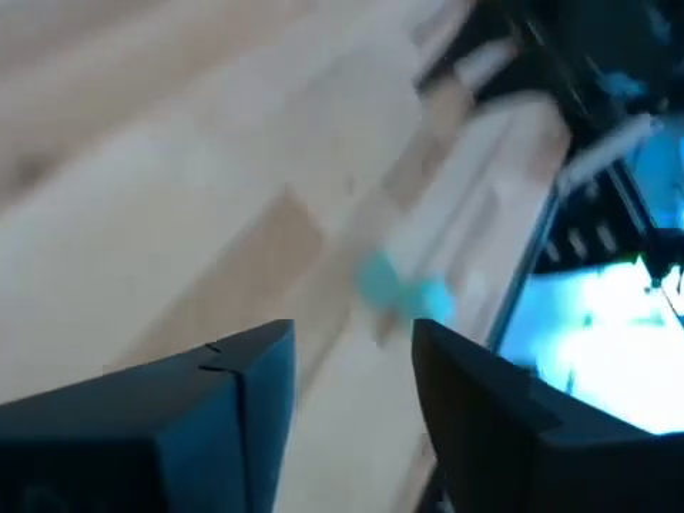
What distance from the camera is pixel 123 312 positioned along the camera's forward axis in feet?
0.762

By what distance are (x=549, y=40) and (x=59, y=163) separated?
30.6 cm

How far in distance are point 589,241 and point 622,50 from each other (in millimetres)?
528

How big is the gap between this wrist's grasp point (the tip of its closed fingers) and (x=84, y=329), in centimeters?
17.1

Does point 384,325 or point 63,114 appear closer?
point 63,114

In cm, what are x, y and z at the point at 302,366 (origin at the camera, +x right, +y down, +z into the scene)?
(-2.6, 7.2, 30.0)

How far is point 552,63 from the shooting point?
0.318 metres

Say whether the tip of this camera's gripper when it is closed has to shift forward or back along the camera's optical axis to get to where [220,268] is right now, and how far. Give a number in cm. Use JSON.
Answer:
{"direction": "forward", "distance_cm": 16.3}

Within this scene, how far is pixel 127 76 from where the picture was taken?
25.5 cm

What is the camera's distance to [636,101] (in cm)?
58.2

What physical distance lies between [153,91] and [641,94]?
0.573 metres

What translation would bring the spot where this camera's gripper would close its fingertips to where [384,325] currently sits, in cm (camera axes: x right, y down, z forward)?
(2.8, 3.3, 24.6)

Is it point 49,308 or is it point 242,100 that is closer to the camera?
point 49,308

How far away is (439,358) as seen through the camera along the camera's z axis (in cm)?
8.9

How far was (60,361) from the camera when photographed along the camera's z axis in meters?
0.210

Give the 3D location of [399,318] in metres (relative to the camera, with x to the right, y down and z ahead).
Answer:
(0.044, 0.049, 0.368)

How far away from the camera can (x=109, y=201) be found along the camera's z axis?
0.237m

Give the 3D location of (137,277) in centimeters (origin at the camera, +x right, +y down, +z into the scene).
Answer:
(-11.0, 1.1, 24.0)

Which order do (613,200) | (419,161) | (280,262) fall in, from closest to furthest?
(280,262)
(419,161)
(613,200)

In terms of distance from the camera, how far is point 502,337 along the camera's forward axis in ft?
1.486

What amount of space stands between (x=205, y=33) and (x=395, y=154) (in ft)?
0.588

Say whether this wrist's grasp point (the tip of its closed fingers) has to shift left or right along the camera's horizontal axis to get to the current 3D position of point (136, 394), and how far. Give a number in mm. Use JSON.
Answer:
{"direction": "left", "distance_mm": 29}

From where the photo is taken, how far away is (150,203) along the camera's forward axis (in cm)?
25.2

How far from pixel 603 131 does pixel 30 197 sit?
65.4 cm

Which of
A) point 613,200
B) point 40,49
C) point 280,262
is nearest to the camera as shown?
point 40,49

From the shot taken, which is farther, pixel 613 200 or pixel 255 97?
pixel 613 200

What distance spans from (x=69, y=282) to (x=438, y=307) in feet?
0.934
